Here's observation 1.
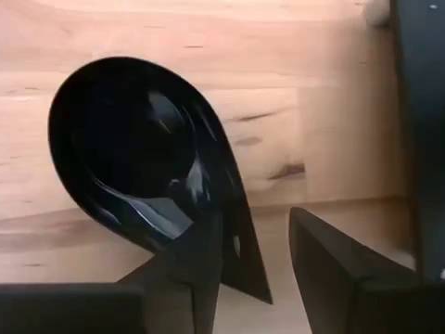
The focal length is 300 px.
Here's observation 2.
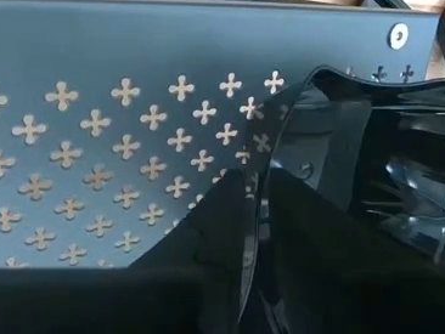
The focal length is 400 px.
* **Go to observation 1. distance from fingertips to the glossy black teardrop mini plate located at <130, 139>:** 5 cm
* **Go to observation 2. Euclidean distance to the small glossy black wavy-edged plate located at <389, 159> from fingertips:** 6 cm
